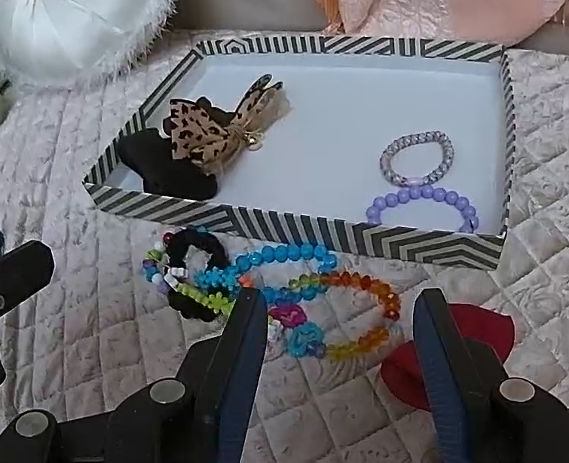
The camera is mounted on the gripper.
Find the distance between the spot at pixel (97, 113) and the camera. Report lengths in metres. Number only.
0.510
Find the distance between the spot at pixel (432, 179) and the camera. Report lengths in metres. Number only.
0.325
Find the distance between the spot at pixel (276, 225) and the camera. Report lengths in metres. Number only.
0.306
Find the distance between the spot at pixel (65, 91) and the camera. Report lengths in metres. Number only.
0.572
Find the distance between the spot at pixel (211, 83) and the camera. Report lengths in metres. Number only.
0.485
